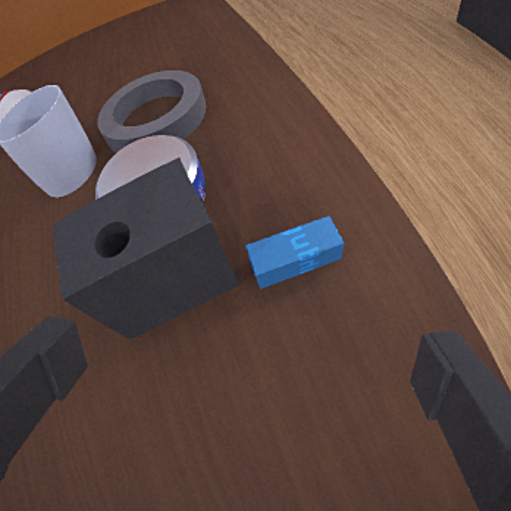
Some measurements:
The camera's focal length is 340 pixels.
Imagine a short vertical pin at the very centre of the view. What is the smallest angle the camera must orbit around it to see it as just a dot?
29°
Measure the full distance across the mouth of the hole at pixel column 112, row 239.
2.1cm
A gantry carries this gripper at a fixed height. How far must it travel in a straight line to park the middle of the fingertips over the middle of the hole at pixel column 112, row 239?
9.8cm
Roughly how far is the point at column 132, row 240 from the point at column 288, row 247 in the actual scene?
9.3cm
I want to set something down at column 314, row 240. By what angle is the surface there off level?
0°
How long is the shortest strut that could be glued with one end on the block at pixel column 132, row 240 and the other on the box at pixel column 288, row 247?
1.2cm
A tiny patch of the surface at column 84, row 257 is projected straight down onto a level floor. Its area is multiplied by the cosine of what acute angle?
0°
